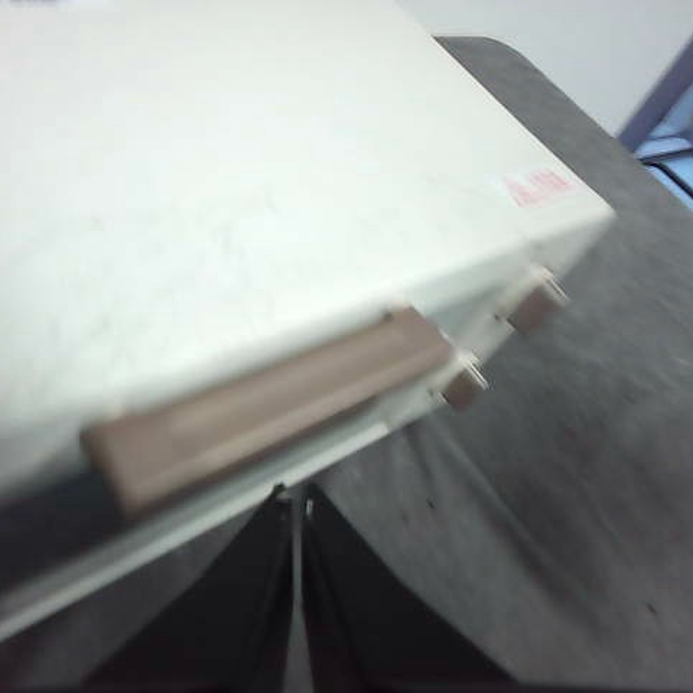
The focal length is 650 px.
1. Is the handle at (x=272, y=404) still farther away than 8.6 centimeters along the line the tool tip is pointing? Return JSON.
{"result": false}
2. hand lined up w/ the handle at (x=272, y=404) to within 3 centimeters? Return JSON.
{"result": true}
